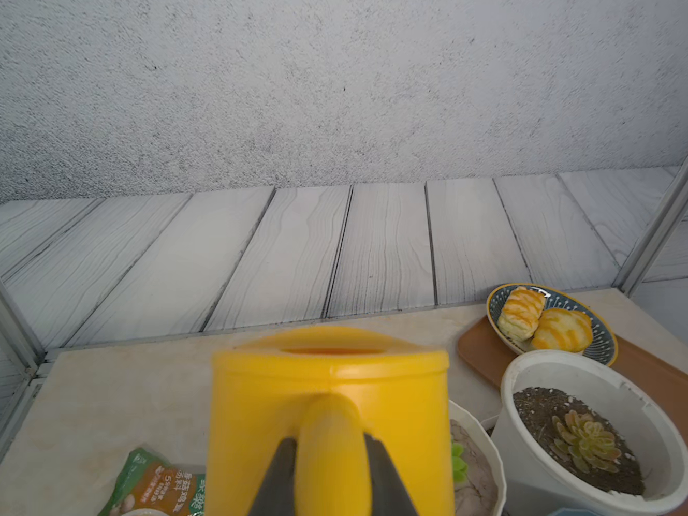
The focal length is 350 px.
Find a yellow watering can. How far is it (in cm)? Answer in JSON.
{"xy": [331, 466], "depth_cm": 6.3}
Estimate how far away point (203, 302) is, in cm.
60.2
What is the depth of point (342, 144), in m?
0.520
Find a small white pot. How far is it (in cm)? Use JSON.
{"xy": [544, 487], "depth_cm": 33.9}
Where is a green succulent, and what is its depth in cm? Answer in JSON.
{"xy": [586, 444], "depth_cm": 36.9}
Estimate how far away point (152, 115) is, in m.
0.447
